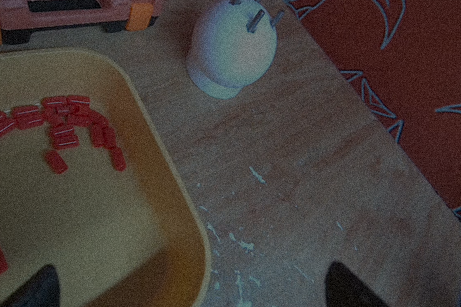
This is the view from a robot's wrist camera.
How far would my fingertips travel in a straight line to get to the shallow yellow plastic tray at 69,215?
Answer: 7.9in, roughly.
